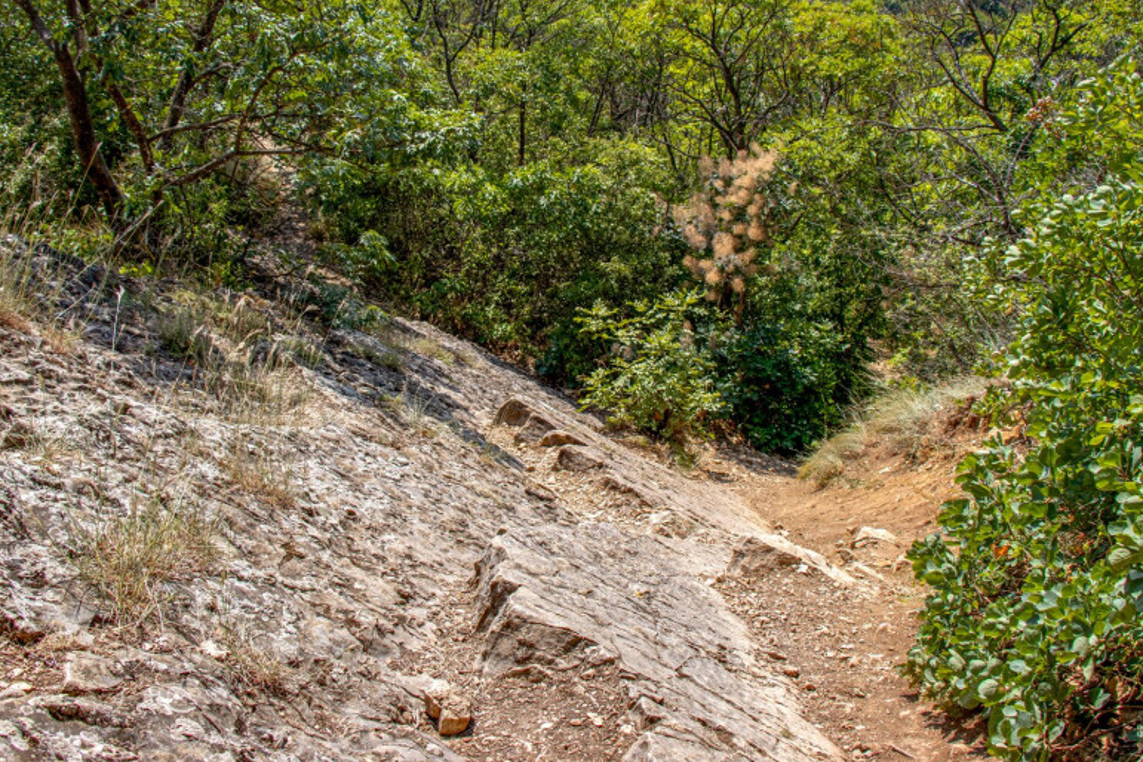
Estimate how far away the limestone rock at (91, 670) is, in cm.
213.5
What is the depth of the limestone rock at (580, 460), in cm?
601.2
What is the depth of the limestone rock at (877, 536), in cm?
582.8
